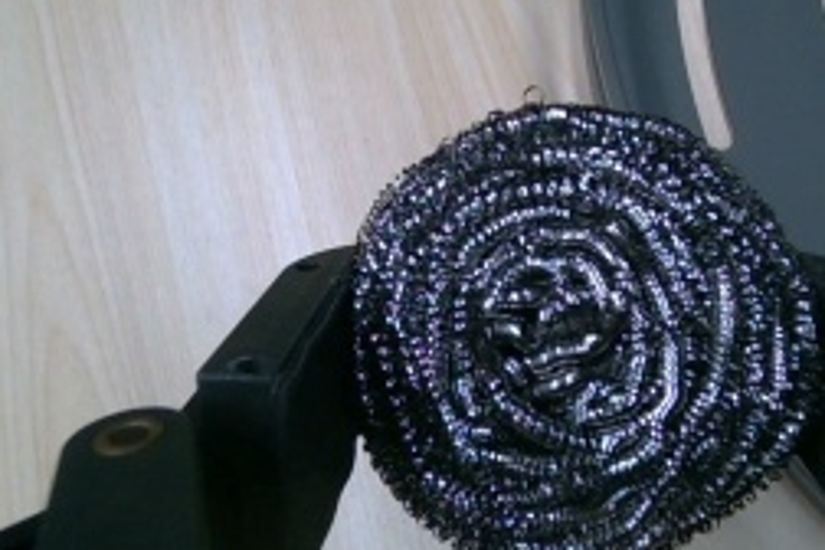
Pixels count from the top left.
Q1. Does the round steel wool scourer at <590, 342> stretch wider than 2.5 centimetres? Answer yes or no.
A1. Yes

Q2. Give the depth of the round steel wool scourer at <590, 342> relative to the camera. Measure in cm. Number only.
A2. 6.8

